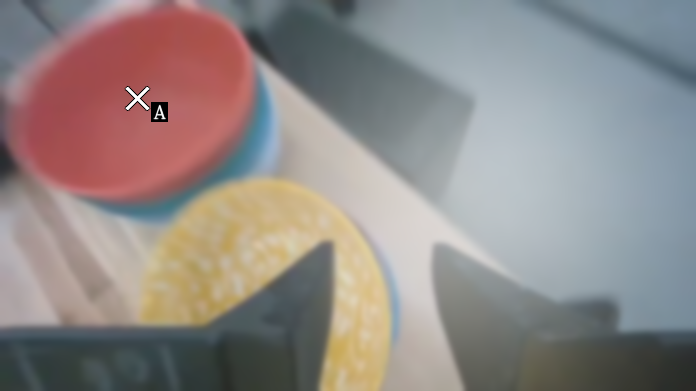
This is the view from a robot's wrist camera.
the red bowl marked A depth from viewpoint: 26.2 cm
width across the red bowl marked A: 14.3 cm
